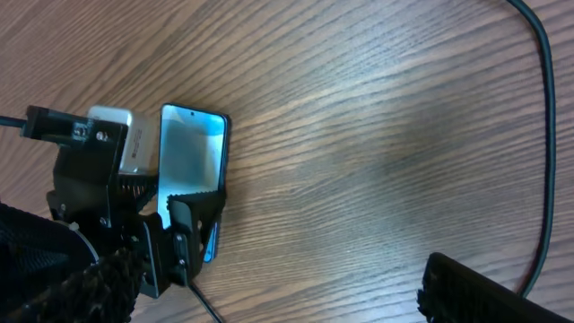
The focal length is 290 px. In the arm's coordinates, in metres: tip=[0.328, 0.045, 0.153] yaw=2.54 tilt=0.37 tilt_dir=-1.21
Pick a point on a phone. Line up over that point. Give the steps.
Phone: at (194, 131)
Going straight down, the gripper lands at: (343, 162)
Gap right in the picture: about -0.141 m
Gap up in the picture: about 0.021 m
Picture right, in the arm's axes = (cos(yaw), sin(yaw)) = (cos(2.54), sin(2.54)) = (-0.824, 0.566)
Picture up, in the arm's axes = (-sin(yaw), cos(yaw)) = (-0.566, -0.824)
Move = gap right * picture right + gap up * picture up = -0.141 * (-0.824, 0.566) + 0.021 * (-0.566, -0.824) = (0.104, -0.097) m
New position = tip + move = (0.328, 0.045) + (0.104, -0.097) = (0.432, -0.052) m
Length of the move = sqrt(0.104^2 + (-0.097)^2) = 0.142 m
Lined up to begin with (within 0.02 m)? 0.142 >= 0.02, so no
